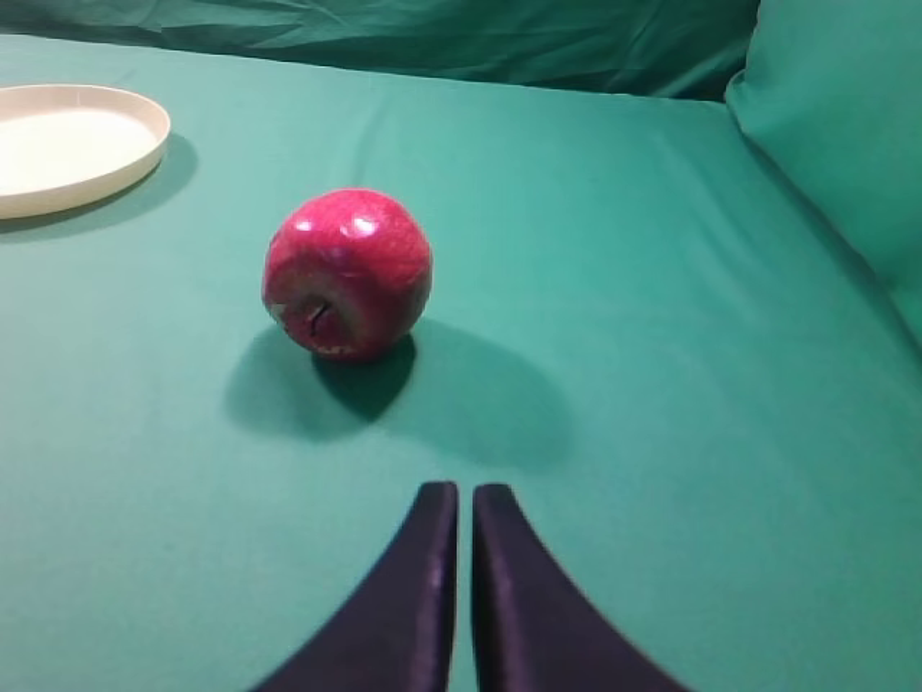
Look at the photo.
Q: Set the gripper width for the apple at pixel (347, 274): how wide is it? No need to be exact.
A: ~3 inches
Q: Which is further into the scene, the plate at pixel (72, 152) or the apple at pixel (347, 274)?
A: the plate
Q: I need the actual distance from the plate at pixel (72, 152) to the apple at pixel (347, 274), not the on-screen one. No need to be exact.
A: ~13 inches
